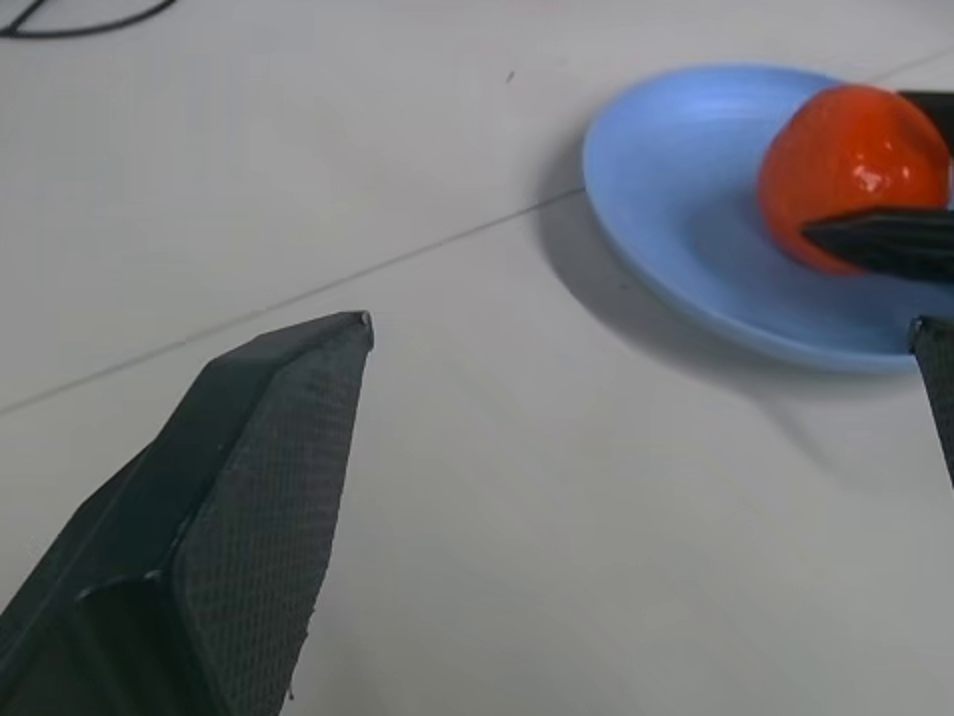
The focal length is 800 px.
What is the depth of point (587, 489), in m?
0.248
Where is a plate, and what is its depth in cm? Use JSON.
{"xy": [675, 149], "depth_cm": 37.4}
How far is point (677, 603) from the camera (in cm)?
22.3
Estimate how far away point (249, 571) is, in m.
0.067
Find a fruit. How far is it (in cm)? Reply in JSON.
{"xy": [861, 149], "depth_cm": 28.3}
